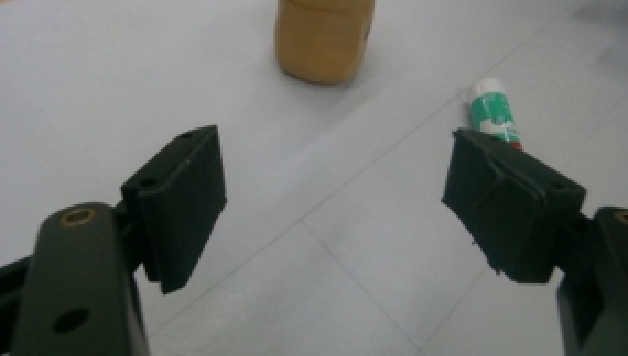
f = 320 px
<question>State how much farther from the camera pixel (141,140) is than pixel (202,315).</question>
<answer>5.0 centimetres</answer>
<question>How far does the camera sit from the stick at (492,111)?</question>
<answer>21.7 centimetres</answer>
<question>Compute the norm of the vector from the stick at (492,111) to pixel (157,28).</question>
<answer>26.6 centimetres</answer>
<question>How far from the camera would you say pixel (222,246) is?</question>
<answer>17.4 centimetres</answer>
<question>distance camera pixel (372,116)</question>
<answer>23.5 centimetres</answer>
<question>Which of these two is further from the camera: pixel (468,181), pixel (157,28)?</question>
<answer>pixel (157,28)</answer>
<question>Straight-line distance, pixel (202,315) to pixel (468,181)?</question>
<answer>13.4 centimetres</answer>
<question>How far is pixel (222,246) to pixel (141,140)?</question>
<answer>9.2 centimetres</answer>
